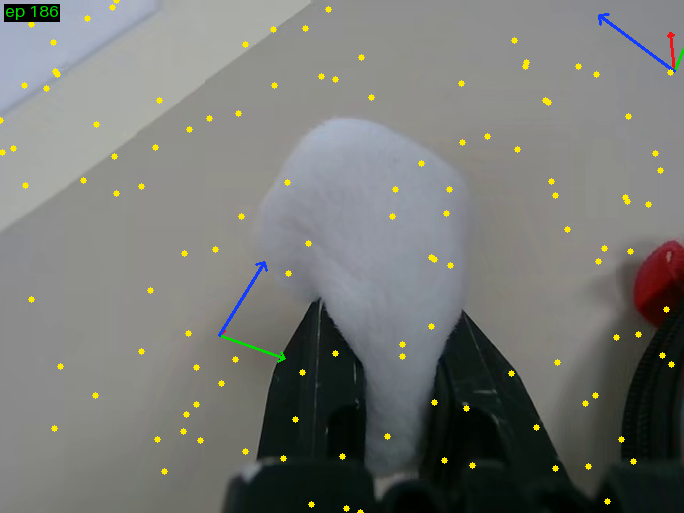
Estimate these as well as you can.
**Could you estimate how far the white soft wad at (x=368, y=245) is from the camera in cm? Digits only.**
6.9

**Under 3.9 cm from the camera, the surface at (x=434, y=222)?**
Nope

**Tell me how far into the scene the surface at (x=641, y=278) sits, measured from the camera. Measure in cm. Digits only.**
13.2

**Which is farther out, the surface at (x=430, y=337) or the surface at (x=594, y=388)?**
surface at (x=594, y=388)

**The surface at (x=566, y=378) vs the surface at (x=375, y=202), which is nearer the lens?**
surface at (x=375, y=202)

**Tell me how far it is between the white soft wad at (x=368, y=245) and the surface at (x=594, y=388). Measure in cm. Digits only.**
9.8

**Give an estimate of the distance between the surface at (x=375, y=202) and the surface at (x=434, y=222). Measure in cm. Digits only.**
1.1

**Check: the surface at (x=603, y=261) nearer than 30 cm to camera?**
Yep

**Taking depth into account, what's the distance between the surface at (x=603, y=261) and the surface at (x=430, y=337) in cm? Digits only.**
10.6

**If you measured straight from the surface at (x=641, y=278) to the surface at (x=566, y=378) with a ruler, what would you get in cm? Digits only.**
4.1

